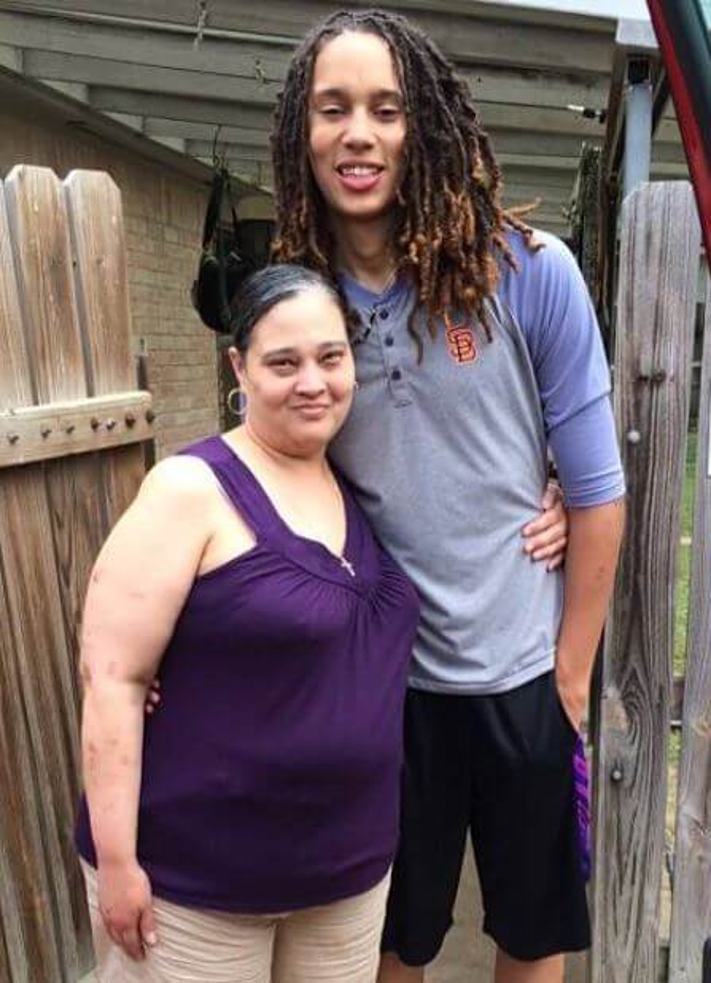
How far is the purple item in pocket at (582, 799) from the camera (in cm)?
186.0
